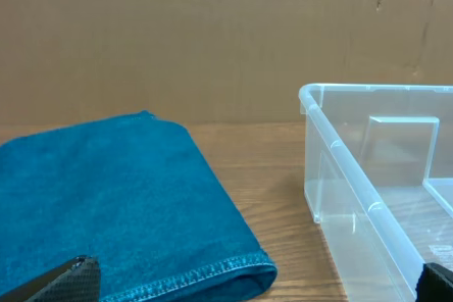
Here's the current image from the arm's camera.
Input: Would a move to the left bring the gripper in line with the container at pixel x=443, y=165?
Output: no
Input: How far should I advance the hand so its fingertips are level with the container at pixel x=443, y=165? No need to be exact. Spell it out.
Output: thirty-three centimetres
